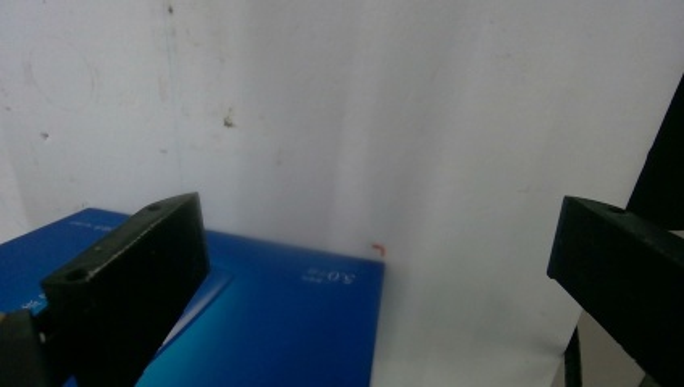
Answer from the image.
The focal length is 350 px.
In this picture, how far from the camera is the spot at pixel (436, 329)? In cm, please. approx. 27 centimetres
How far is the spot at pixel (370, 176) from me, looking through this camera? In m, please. approx. 0.23 metres
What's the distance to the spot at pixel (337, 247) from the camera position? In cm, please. approx. 26 centimetres
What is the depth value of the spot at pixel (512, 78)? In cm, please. approx. 20 centimetres
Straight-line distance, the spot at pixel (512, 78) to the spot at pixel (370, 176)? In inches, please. approx. 4 inches
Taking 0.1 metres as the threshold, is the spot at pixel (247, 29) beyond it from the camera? yes
